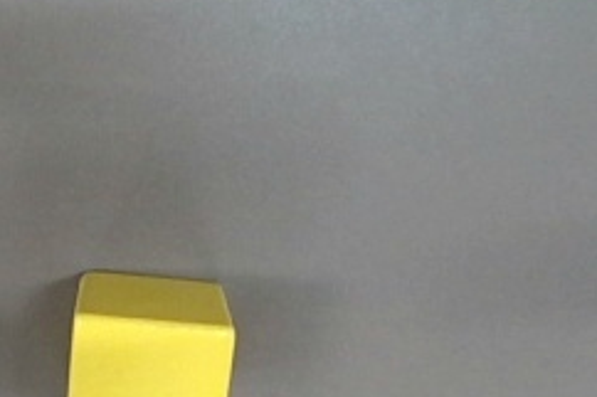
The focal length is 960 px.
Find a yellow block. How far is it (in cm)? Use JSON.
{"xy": [149, 339], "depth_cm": 28.9}
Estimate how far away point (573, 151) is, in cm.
32.1
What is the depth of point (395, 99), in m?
0.315
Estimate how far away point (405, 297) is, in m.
0.336
